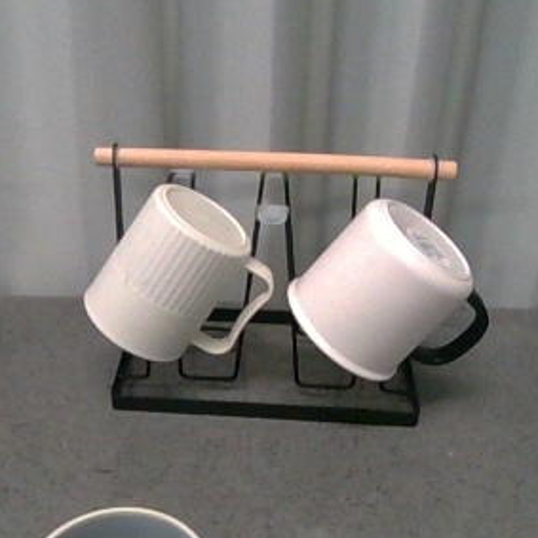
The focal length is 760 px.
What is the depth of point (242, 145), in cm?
63.4
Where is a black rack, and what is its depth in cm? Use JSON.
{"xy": [202, 384], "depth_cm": 57.8}
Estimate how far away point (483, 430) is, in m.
0.54
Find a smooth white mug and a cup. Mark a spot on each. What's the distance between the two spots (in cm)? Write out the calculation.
Smooth white mug: at (392, 276), depth: about 45.8 cm
Cup: at (181, 253), depth: about 47.3 cm
Gap in the image plane: about 12.9 cm
Depth gap = 47.3 - 45.8 = 1.5 cm
Straight-line distance = sqrt(gap in the image plane^2 + depth gap^2) = sqrt(12.9^2 + 1.5^2) = 13.0 cm
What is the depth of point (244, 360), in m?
0.61
